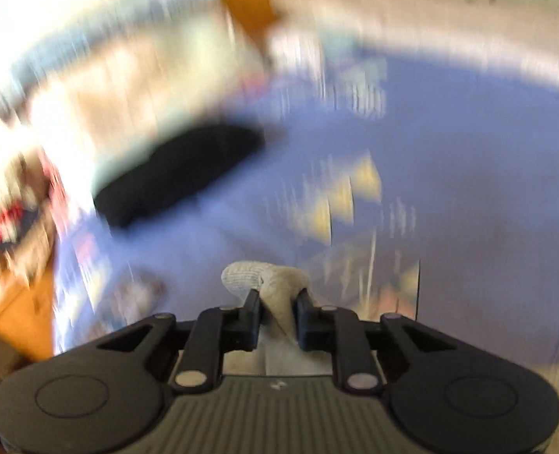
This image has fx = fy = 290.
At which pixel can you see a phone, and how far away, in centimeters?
I can't spot any phone.
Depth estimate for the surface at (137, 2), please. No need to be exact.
46 centimetres from the camera.
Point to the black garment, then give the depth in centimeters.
(177, 179), 42 centimetres
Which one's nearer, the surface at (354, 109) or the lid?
I can't see the lid here.
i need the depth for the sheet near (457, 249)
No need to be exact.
About 23 centimetres.
